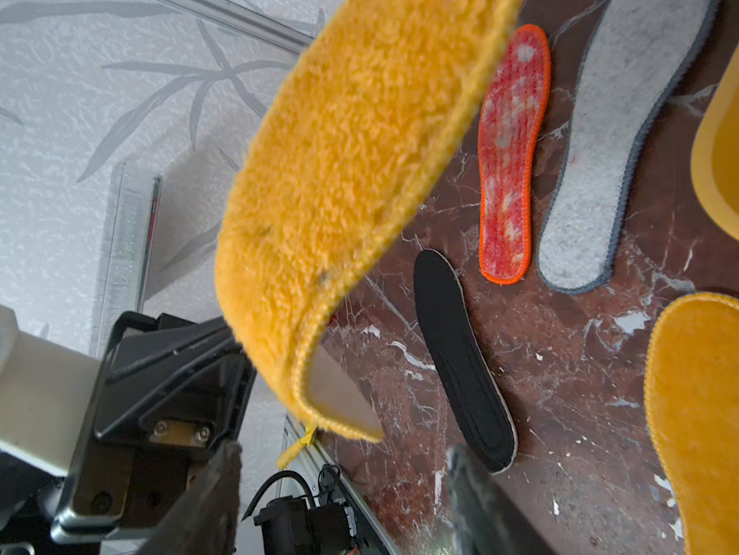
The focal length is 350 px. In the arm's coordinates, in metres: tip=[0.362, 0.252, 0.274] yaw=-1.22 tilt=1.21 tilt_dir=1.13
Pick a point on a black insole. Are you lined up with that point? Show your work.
Black insole: at (482, 415)
Where the gripper would land if lowered vertically: (720, 406)
Offset right in the picture ≈ -0.176 m
Offset up in the picture ≈ -0.025 m
Picture right, in the arm's axes = (cos(yaw), sin(yaw)) = (cos(-1.22), sin(-1.22)) = (0.344, -0.939)
Picture up, in the arm's axes = (-sin(yaw), cos(yaw)) = (0.939, 0.344)
Move = offset right · picture right + offset up · picture up = -0.176 · (0.344, -0.939) + (-0.025) · (0.939, 0.344) = (-0.084, 0.157) m
New position = tip + move = (0.362, 0.252) + (-0.084, 0.157) = (0.278, 0.409) m
Distance to move = √((-0.084)² + 0.157²) = 0.178 m
Lined up (within 0.02 m)? 0.178 ≥ 0.02, so no
